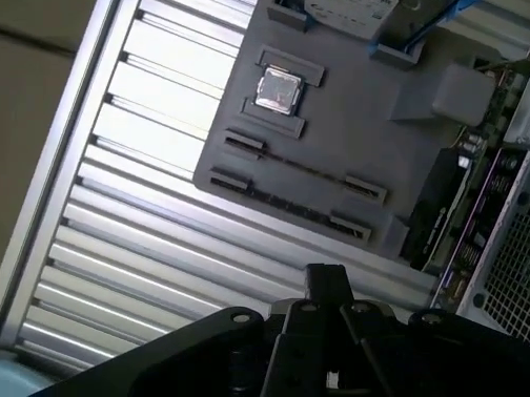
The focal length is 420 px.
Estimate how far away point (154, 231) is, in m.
0.37
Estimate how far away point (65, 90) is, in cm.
36.1
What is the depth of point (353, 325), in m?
0.10
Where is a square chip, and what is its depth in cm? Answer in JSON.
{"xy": [278, 92], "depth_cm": 34.7}
